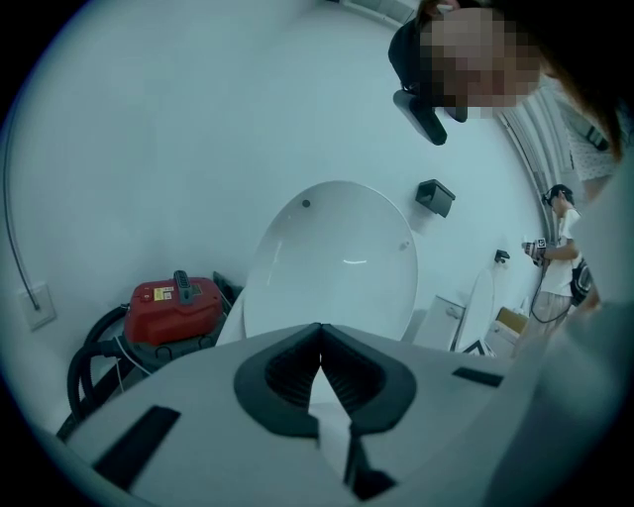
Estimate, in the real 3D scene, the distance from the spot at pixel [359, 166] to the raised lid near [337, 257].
49.5cm.

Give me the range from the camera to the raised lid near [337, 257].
30.2cm.

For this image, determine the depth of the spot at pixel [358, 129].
54.9cm.

